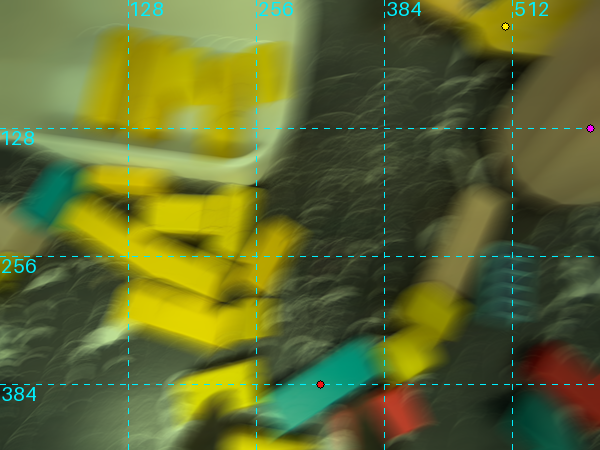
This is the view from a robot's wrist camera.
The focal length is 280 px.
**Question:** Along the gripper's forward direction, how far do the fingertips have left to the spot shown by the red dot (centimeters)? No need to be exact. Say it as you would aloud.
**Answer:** eight centimetres

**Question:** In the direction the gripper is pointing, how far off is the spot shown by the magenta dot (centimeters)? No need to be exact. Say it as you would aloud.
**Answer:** twelve centimetres

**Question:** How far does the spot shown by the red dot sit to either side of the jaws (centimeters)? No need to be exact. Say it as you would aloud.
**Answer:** two centimetres to the right

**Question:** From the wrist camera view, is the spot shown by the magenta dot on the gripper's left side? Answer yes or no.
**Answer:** no

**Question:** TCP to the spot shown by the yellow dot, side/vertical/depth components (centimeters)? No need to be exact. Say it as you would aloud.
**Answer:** twenty centimetres to the right, fifteen centimetres up, twenty-six centimetres forward

